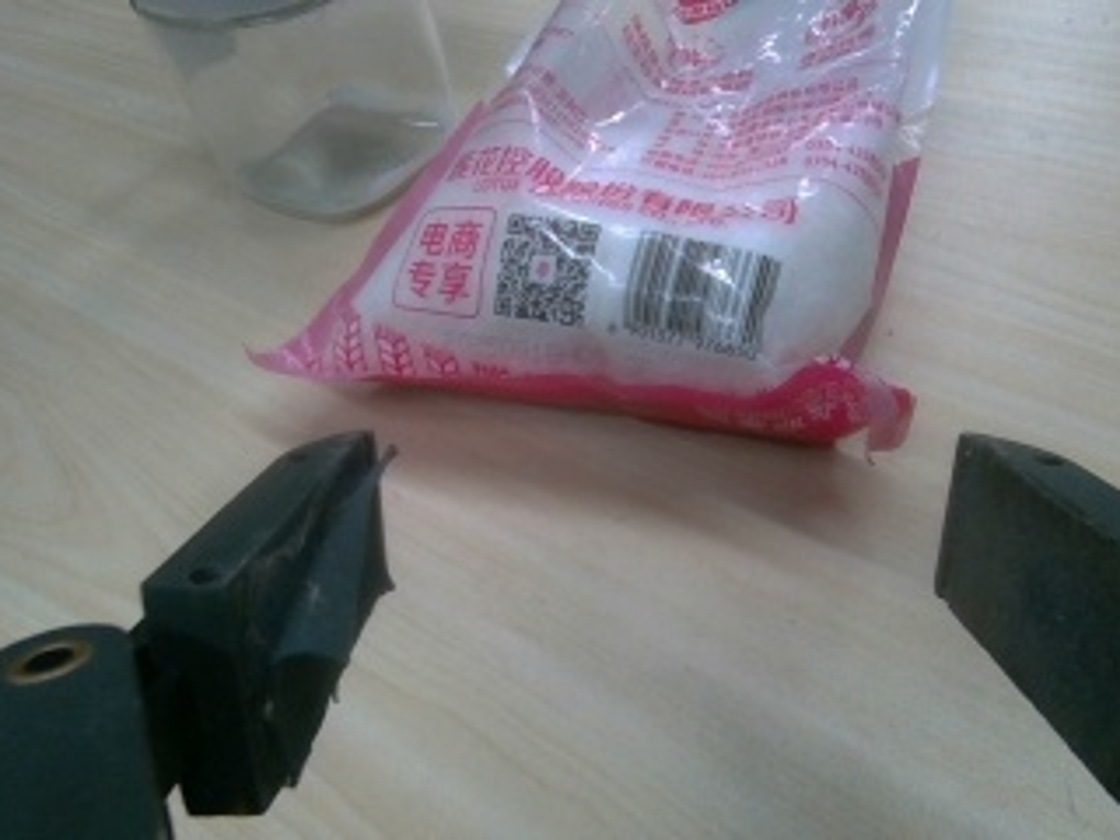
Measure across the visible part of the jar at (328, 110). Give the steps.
Physical size ≈ 8.3 cm
Opposite edges: (190, 110), (453, 110)
Size in pixels = 453 − 190 = 263 px
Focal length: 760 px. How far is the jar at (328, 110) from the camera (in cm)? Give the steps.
Distance from the camera = focal length × physical size / size in pixels = 760 × 8.3 / 263 = 24.0 cm
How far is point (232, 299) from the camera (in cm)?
23.5
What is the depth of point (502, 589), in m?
0.16
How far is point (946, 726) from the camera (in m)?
0.14
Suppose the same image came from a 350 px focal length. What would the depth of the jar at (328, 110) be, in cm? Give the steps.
Distance from the camera = focal length × physical size / size in pixels = 350 × 8.3 / 263 = 11.0 cm
